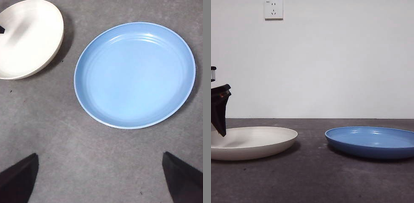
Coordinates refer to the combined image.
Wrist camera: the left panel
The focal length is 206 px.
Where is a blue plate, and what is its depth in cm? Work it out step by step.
Location: (134, 75)
Edge pixels: (74, 75), (195, 75)
Size in pixels = 195 - 74 = 121 px
Physical size: about 19.9 cm
Depth = focal length * physical size / size in pixels = 206 * 19.9 / 121 = 33.9 cm
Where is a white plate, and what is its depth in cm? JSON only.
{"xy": [23, 38], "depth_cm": 45.4}
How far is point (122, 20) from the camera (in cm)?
41.8
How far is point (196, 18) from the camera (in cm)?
37.9
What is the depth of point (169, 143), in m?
0.315
